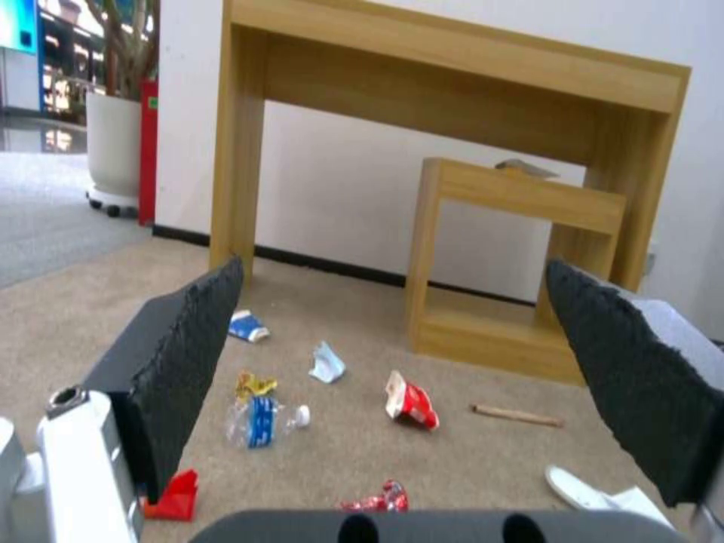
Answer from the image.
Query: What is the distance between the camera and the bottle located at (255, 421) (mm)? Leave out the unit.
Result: 705
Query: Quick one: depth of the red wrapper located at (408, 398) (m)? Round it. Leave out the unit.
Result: 0.83
